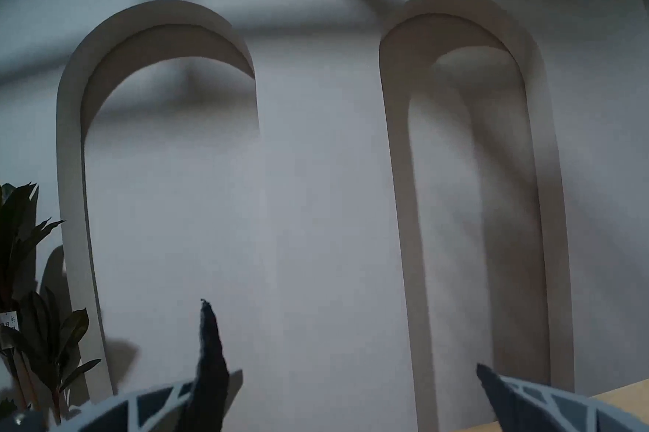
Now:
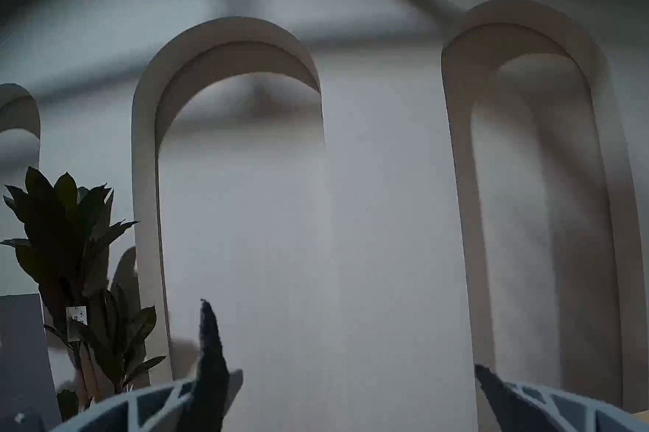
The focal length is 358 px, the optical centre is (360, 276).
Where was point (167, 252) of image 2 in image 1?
[96, 249]
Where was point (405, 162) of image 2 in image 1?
[342, 156]
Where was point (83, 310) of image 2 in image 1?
[14, 315]
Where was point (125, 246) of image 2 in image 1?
[51, 246]
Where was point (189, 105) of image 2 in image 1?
[117, 91]
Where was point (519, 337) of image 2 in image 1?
[453, 323]
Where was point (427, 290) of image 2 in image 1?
[365, 283]
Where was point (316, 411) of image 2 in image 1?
[260, 404]
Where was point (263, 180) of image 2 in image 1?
[196, 172]
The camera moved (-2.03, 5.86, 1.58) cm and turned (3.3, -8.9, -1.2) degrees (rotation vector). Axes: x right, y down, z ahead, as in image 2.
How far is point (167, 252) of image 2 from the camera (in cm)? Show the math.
In image 1: (96, 249)
Lens distortion: too large to triangulate
Estimated depth ≈ 156.1 cm
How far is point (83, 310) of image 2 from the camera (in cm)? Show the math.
In image 1: (14, 315)
Lens distortion: too large to triangulate
Estimated depth ≈ 121.6 cm
